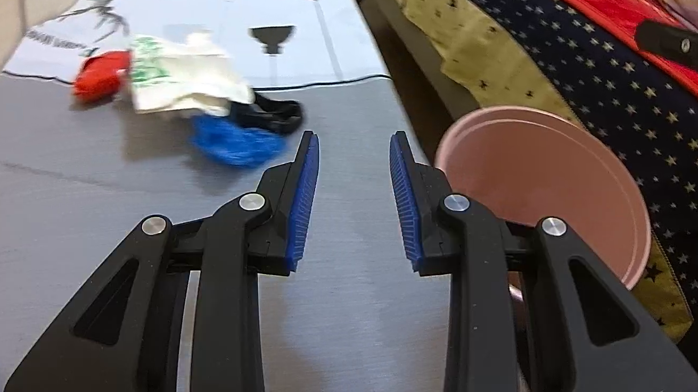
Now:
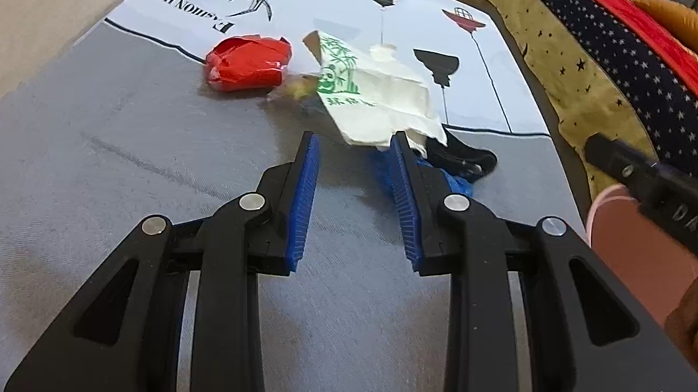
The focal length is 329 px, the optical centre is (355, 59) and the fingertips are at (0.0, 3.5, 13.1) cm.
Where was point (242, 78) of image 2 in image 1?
[92, 88]
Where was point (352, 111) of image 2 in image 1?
[152, 90]
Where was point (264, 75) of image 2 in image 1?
[108, 81]
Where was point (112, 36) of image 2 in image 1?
[8, 83]
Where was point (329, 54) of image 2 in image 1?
[140, 50]
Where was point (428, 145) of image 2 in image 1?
[231, 107]
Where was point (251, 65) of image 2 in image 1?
[97, 75]
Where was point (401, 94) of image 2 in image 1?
[205, 69]
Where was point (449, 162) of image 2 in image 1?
[255, 118]
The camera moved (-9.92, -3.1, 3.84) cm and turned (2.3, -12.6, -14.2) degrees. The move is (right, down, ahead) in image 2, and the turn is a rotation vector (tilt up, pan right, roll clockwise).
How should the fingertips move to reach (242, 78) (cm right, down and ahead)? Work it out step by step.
Same point in image 1: (92, 88)
Lens distortion: too large to triangulate
Estimated depth ≈ 23.4 cm
Right of the camera ≈ -8.4 cm
Down from the camera ≈ 1.4 cm
Offset = (right, down, depth) - fingertips = (-8.4, 1.4, 23.4) - (0.0, 3.5, 13.1) = (-8.4, -2.1, 10.3) cm
Would closing now pinch that exact spot? no
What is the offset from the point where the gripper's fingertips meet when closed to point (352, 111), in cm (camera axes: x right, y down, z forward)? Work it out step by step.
Same point in image 1: (152, 90)
Lens distortion: too large to triangulate
Estimated depth ≈ 19.4 cm
Right of the camera = (x - centre x) · depth / focal length = (352 - 355) · 19.4 / 329 = -0.2 cm
Down from the camera = (y - centre y) · depth / focal length = (111 - 59) · 19.4 / 329 = 3.1 cm
Offset = (right, down, depth) - fingertips = (-0.2, 3.1, 19.4) - (0.0, 3.5, 13.1) = (-0.2, -0.4, 6.3) cm
Would closing now pinch that exact spot? no
